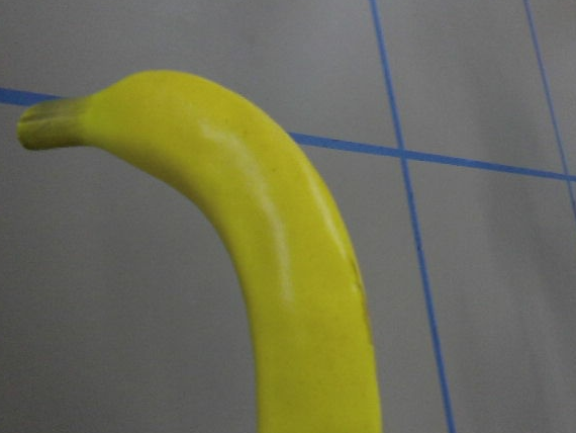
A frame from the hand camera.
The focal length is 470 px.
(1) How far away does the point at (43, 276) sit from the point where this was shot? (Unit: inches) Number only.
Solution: 10.9
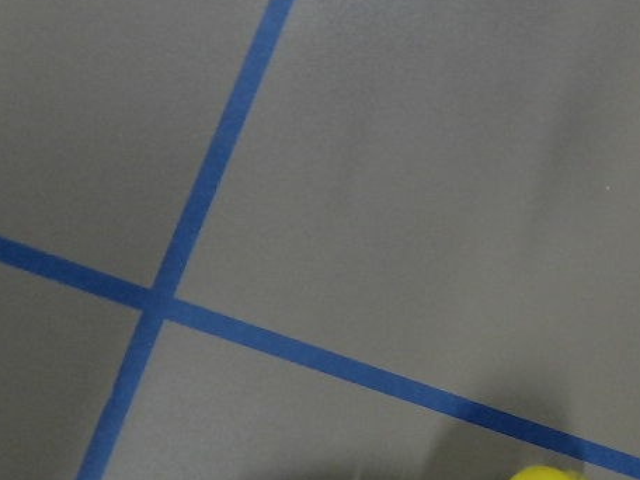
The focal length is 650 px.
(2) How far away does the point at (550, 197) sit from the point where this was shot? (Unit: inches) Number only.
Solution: 11.8
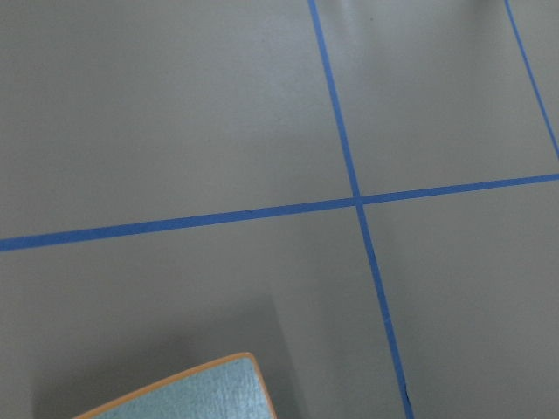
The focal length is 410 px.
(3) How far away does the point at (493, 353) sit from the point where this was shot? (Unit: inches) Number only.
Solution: 19.7
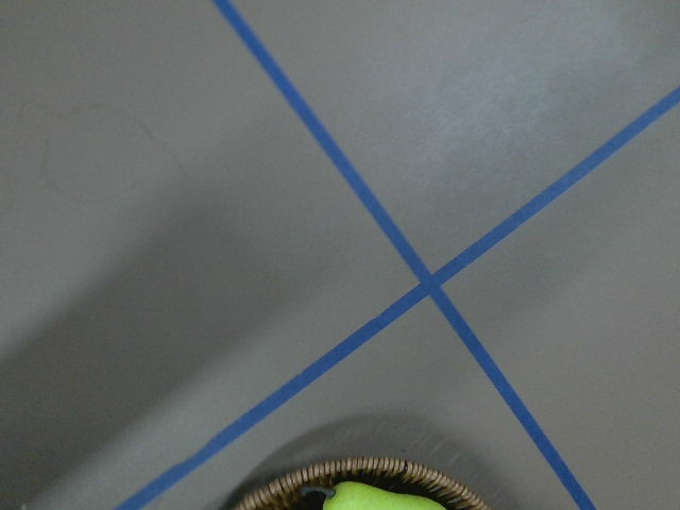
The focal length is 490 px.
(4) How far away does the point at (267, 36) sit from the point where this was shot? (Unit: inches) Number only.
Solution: 12.4
